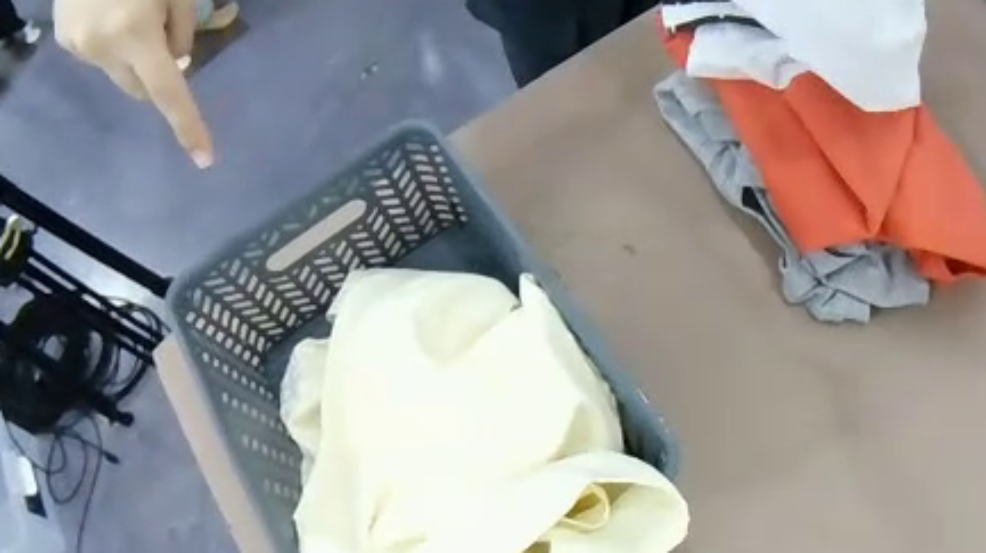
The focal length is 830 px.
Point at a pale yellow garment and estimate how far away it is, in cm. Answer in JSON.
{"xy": [467, 472], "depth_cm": 46.7}
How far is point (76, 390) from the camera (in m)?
1.544
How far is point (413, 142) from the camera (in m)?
0.549
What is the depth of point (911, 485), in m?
0.522
